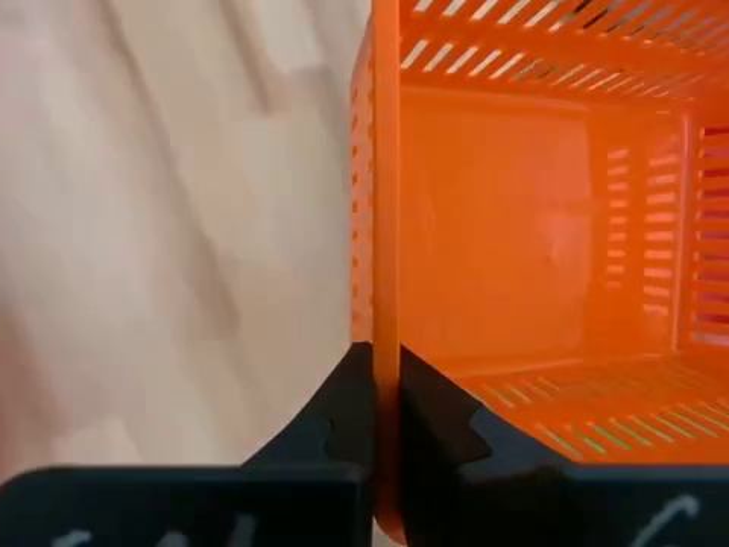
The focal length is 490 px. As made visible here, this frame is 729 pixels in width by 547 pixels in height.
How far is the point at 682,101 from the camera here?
0.274m

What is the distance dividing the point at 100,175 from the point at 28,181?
4.3 cm

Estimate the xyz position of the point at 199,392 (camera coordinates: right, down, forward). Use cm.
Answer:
(-11.2, 8.1, 32.6)

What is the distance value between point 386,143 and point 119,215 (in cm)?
27.6

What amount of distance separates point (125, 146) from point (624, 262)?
316 mm

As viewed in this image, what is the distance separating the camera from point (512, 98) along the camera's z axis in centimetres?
24.6

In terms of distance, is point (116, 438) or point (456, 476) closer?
point (456, 476)

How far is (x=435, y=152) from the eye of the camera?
0.758ft

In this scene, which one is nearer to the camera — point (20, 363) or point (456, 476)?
point (456, 476)

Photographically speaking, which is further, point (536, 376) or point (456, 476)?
point (536, 376)

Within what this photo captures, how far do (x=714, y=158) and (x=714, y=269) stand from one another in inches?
2.32

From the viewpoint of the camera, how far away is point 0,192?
294 millimetres

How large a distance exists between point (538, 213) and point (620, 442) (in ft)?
0.375

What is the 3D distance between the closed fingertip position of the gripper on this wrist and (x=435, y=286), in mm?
129

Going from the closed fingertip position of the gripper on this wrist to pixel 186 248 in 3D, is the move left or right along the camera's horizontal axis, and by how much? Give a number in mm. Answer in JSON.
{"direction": "left", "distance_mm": 127}

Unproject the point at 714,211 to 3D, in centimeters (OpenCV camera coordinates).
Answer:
(18.6, -3.3, 27.1)

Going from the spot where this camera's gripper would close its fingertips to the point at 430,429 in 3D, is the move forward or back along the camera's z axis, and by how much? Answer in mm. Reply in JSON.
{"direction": "back", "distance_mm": 42}

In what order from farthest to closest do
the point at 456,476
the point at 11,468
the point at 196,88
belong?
the point at 196,88 > the point at 11,468 > the point at 456,476

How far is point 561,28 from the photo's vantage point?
194 mm

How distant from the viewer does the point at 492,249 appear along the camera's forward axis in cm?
24.5

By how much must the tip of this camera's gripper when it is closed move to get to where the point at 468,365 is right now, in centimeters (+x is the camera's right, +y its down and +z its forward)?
(4.6, 2.6, 13.2)

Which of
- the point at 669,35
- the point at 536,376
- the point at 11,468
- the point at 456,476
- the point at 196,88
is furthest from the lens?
the point at 196,88

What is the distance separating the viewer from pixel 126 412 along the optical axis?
30.9 cm

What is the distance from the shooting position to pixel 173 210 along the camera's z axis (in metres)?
0.330

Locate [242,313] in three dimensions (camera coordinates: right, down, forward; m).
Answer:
(-0.086, 0.028, 0.341)

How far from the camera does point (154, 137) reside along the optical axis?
1.081 ft

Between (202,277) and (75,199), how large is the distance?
0.095 m
